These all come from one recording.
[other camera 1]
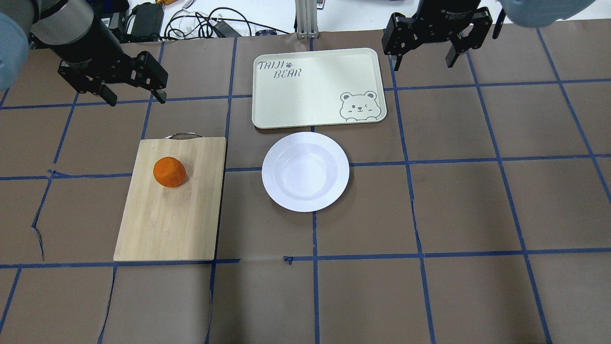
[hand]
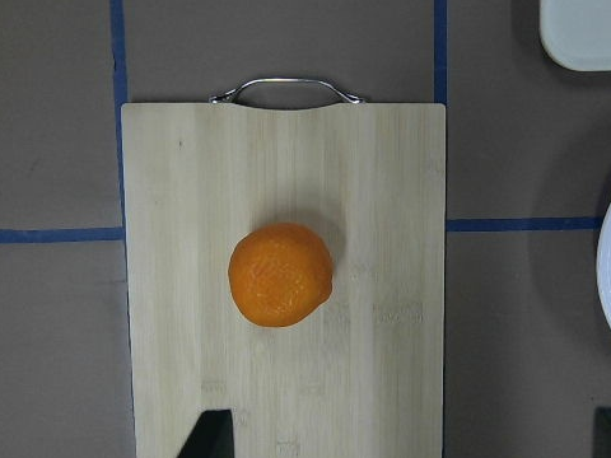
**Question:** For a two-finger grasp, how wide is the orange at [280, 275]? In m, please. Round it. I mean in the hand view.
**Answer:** about 0.07 m

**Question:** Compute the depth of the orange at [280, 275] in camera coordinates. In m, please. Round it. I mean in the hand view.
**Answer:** about 0.39 m

